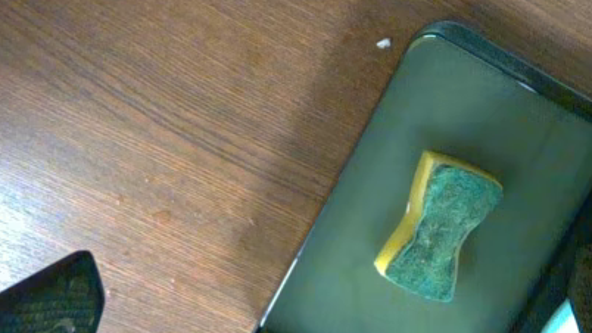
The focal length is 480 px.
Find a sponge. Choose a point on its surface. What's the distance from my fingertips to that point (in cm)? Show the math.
Where the fingertips would meet: pixel (335, 274), depth ≈ 9.5 cm
Sponge: pixel (454, 190), depth ≈ 32.2 cm
Ahead = object depth - fingertip depth = 32.2 - 9.5 = 22.7 cm
Right of the fingertips ≈ 7.8 cm
Down from the fingertips ≈ 2.4 cm
Distance = √(ahead² + right² + down²) = √(22.7² + 7.8² + 2.4²) = 24.1 cm
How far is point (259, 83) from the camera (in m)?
0.34
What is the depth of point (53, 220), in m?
0.33
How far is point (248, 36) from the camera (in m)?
0.33
